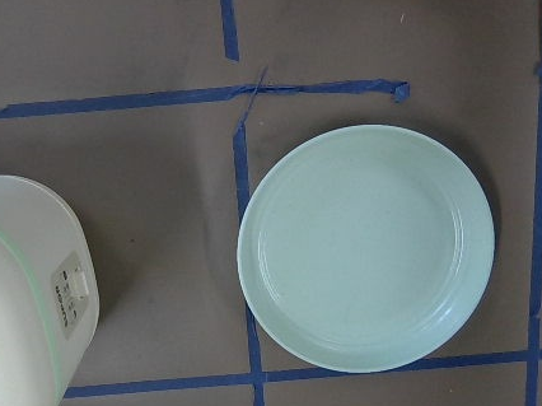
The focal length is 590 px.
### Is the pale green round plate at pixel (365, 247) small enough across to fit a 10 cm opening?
No

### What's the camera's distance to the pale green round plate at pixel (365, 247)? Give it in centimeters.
The pale green round plate at pixel (365, 247) sits 47.3 cm from the camera.

